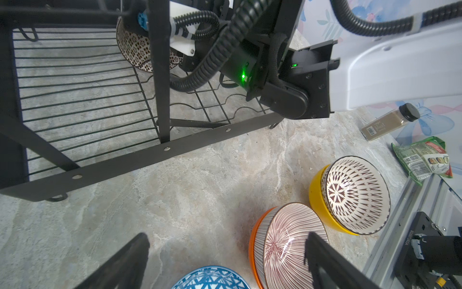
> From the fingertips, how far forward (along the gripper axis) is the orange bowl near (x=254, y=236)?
Along where the gripper points, the separation between its tips and the orange bowl near (x=254, y=236) is 7.6 cm.
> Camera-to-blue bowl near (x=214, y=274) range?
In this image, the depth of the blue bowl near (x=214, y=274) is roughly 18.6 cm.
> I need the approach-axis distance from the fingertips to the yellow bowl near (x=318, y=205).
The gripper's remaining advance to be level with the yellow bowl near (x=318, y=205) is 13.9 cm.
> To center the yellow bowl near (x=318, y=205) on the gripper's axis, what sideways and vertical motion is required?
Aligning the claw with the yellow bowl near (x=318, y=205) in gripper coordinates takes 15.5 cm to the right and 11.4 cm down.
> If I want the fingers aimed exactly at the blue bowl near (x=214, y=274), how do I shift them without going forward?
The sideways and vertical offset from the gripper's axis to the blue bowl near (x=214, y=274) is 1.4 cm to the left and 11.7 cm down.
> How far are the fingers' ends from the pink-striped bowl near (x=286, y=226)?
Right now, the pink-striped bowl near (x=286, y=226) is 17.8 cm from the gripper tips.
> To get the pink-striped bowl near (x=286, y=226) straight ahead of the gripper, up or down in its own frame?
To aim directly at the pink-striped bowl near (x=286, y=226), the end effector must shift, in its own frame, down.
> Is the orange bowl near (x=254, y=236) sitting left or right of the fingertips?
Compared with the jaws, the orange bowl near (x=254, y=236) is off to the right.
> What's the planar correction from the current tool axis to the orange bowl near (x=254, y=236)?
The alignment correction needed for the orange bowl near (x=254, y=236) in the tool frame is 3.6 cm to the right and 10.0 cm down.
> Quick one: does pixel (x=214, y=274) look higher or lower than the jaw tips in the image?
In the image, pixel (x=214, y=274) appears lower than the jaw tips.
